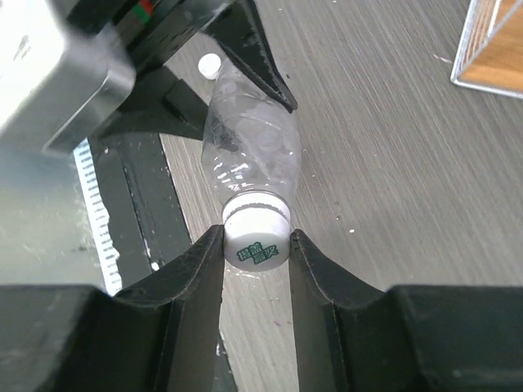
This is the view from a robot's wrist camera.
[request] Please report the distance between the lens and the bottle. Tell me briefly.
[reply] The bottle sits about 16.1 centimetres away.
[request] Is the bottle small enough across to fit a 3 centimetres opening?
[reply] no
[request] So how far away from us is the small white cap at column 209, row 64 in this picture? Tell me briefly.
[reply] It's about 42.4 centimetres away.
